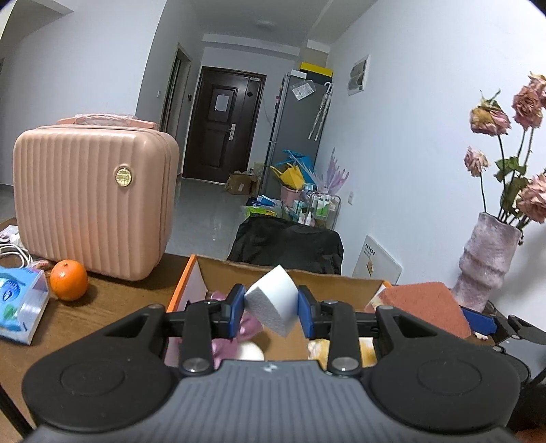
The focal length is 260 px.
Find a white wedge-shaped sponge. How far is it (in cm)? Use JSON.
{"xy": [273, 300], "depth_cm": 13.0}
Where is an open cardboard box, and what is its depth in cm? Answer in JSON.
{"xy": [191, 283], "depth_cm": 32.3}
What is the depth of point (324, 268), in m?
1.153
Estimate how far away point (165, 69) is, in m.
2.451
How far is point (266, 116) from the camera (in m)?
4.260
